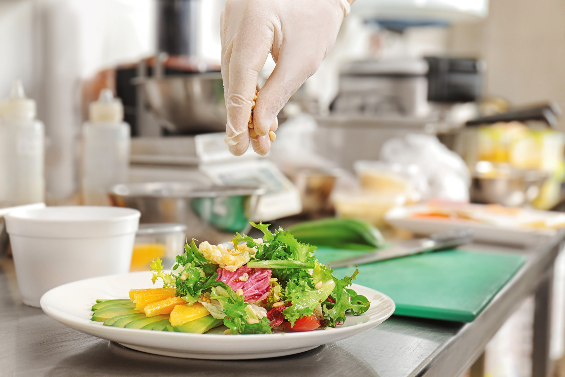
| longer object the white plastic container at 69,245 vs the white plate at 196,345 | the white plate |
| the white squeeze bottle at 104,148 width estimate | 67 mm |
| the white squeeze bottle at 104,148 size along longest axis | 170 mm |
| the metal pot at 192,207 size along longest axis | 185 mm |
| the metal pot at 192,207–the white squeeze bottle at 104,148 distance | 248 mm |
